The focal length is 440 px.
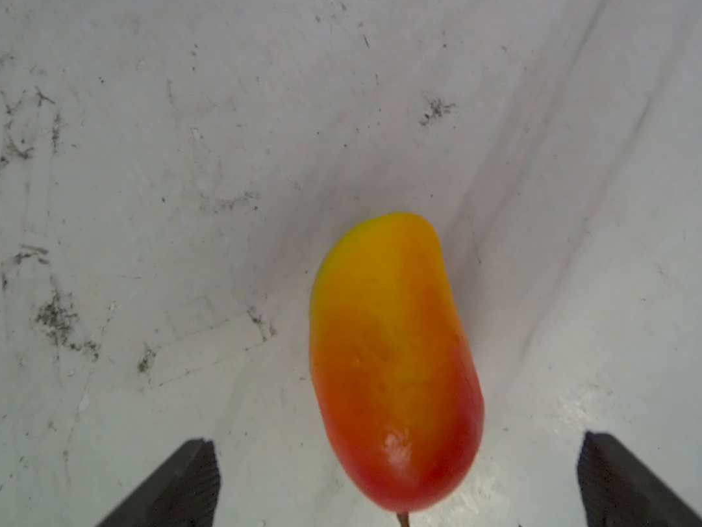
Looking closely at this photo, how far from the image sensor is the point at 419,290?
122 mm

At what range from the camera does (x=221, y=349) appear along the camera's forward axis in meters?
0.170

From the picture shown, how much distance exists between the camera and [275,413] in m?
0.169

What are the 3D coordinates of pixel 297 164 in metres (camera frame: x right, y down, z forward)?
(-0.019, -0.035, 0.162)

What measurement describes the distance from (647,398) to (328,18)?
0.175 metres

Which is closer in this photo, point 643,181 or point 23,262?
point 643,181

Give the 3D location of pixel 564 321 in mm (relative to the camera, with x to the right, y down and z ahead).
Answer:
(77, 19, 154)

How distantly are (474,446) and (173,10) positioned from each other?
0.176m

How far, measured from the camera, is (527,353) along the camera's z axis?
156 millimetres

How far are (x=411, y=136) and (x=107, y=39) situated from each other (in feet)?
0.395

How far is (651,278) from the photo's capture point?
0.150 m

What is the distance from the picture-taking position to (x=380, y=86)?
0.516 feet

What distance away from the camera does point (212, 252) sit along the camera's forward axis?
168 millimetres

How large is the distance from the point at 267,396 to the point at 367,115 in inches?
4.04

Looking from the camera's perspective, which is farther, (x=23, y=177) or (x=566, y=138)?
(x=23, y=177)

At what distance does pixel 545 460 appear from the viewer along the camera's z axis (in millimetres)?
158

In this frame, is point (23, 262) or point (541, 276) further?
point (23, 262)

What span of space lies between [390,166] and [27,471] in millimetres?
167

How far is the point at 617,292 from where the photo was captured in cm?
15.1

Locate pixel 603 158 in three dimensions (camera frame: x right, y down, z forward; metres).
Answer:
(0.093, -0.036, 0.149)

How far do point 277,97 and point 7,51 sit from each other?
105 millimetres
